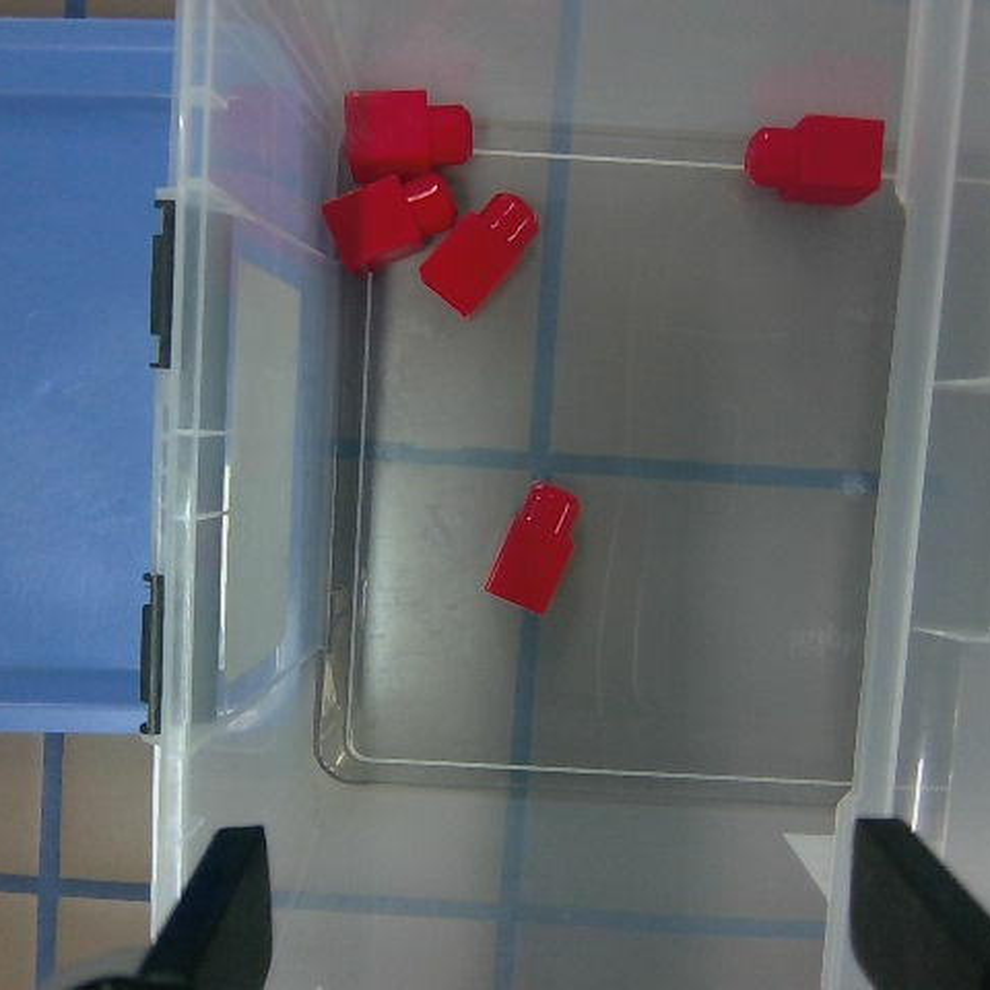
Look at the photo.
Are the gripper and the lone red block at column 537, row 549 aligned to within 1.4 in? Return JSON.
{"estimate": true}
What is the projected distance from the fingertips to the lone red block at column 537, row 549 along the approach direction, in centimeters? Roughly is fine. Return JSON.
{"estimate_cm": 29}
